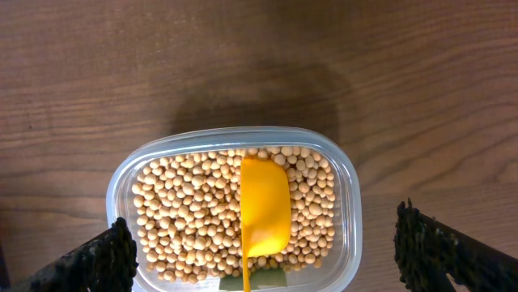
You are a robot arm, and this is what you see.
how far is the yellow scoop at pixel (265, 191) in front of gripper along the direction its pointing
(in inches) Round it.
3 inches more.
